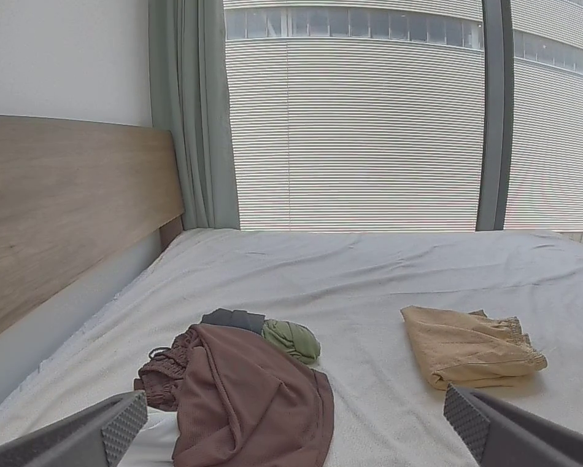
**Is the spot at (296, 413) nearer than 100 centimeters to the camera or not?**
Yes

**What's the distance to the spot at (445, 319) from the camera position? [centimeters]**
62.8 centimeters.

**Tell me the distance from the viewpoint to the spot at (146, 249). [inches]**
44.3 inches, roughly.

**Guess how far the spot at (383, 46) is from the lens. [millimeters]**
Maybe 1411 millimeters.

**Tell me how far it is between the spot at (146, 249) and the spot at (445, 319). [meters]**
Around 1.012 meters.

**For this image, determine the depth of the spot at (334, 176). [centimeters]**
About 155.7 centimeters from the camera.

